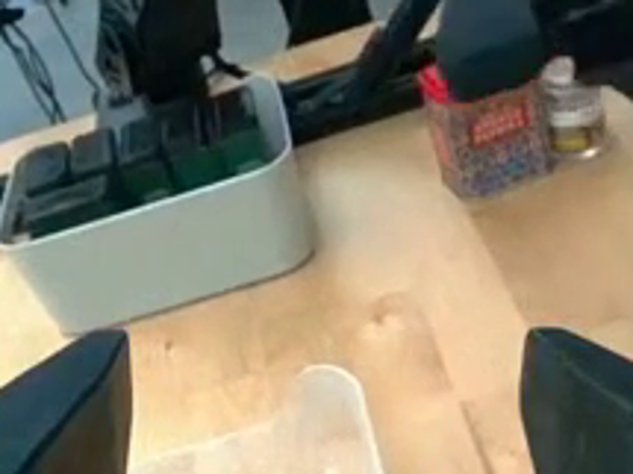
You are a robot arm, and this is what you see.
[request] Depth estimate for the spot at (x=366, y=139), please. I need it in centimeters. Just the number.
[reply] 71.6
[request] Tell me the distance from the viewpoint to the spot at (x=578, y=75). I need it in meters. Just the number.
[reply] 0.327
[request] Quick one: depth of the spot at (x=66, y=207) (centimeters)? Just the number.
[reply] 59.8
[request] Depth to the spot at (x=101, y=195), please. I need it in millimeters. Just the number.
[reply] 594
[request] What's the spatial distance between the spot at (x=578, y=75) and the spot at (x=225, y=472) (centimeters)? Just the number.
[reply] 27.2
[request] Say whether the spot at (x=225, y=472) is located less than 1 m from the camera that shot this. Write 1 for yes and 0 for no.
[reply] 1
